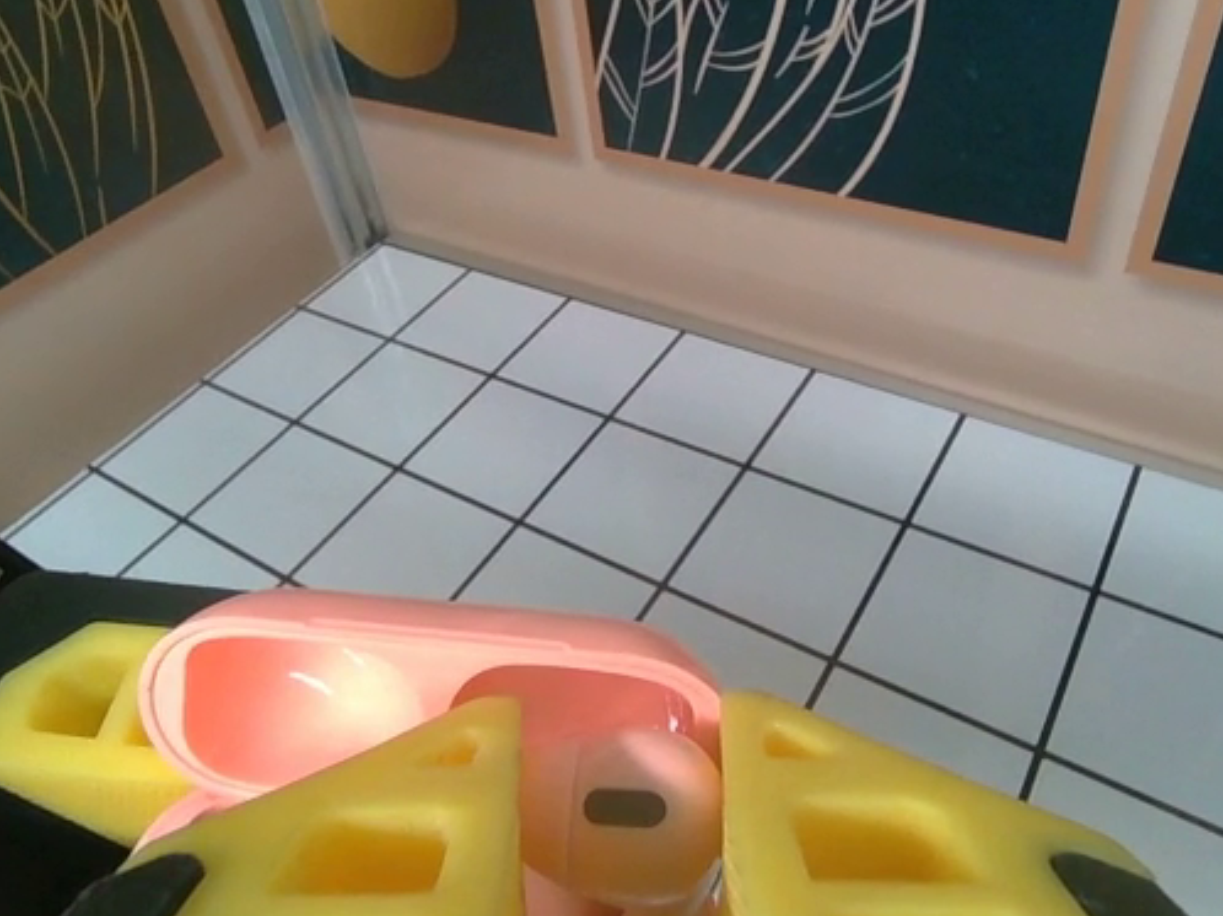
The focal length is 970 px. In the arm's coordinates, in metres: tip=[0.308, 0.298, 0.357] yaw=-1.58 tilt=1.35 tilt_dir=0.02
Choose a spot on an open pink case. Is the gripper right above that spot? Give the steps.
Open pink case: at (308, 696)
Spot straight below the gripper: (620, 756)
Gap right in the image ≈ -0.032 m
Gap up in the image ≈ 0.008 m
Image right, in the arm's axes = (cos(yaw), sin(yaw)) = (cos(-1.58), sin(-1.58)) = (-0.009, -1.000)
Image up, in the arm's axes = (-sin(yaw), cos(yaw)) = (1.000, -0.009)
Move = gap right × image right + gap up × image up = -0.032 × (-0.009, -1.000) + 0.008 × (1.000, -0.009) = (0.008, 0.032) m
New position = tip + move = (0.308, 0.298) + (0.008, 0.032) = (0.316, 0.330) m
Distance to move = √(0.008² + 0.032²) = 0.033 m
Lined up (within 0.02 m)? 0.033 ≥ 0.02, so no
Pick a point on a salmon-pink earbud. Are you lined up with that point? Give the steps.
Salmon-pink earbud: at (637, 801)
Spot straight below the gripper: (620, 756)
Gap right in the image ≈ 0.002 m
Gap up in the image ≈ -0.007 m
Image right, in the arm's axes = (cos(yaw), sin(yaw)) = (cos(-1.58), sin(-1.58)) = (-0.009, -1.000)
Image up, in the arm's axes = (-sin(yaw), cos(yaw)) = (1.000, -0.009)
Move = gap right × image right + gap up × image up = 0.002 × (-0.009, -1.000) + (-0.007) × (1.000, -0.009) = (-0.007, -0.002) m
New position = tip + move = (0.308, 0.298) + (-0.007, -0.002) = (0.301, 0.296) m
Distance to move = √((-0.007)² + (-0.002)²) = 0.007 m
Lined up (within 0.02 m)? 0.007 < 0.02, so yes
